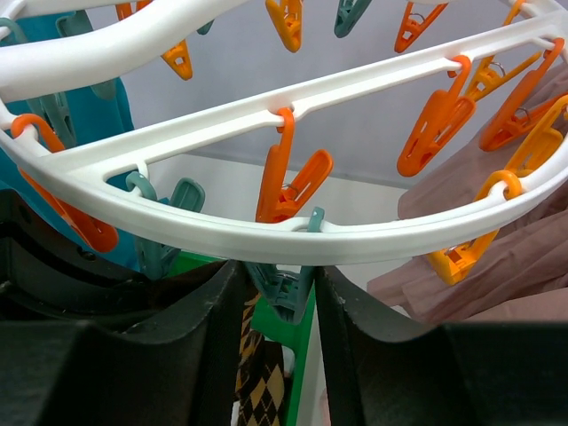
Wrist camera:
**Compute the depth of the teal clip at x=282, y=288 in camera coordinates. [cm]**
Looks like 14.1 cm.

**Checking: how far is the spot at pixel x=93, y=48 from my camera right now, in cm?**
It's about 15.2 cm away.

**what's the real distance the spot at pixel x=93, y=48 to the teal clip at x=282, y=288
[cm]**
approx 13.4 cm

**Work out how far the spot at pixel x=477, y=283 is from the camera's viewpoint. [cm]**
Depth: 24.7 cm.

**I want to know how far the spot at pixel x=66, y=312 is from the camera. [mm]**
It's roughly 121 mm from the lens.

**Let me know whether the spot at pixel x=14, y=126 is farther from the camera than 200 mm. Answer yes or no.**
No.

